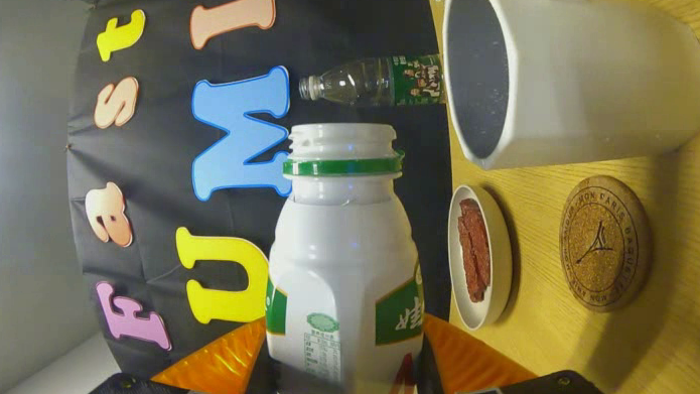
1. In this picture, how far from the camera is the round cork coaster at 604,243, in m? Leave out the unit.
0.133
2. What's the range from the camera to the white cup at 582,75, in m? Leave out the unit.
0.061
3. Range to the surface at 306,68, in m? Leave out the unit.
0.747
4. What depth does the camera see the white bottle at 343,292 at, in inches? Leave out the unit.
3.6
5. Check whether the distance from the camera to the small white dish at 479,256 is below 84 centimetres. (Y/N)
Y
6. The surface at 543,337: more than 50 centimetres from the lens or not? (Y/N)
N
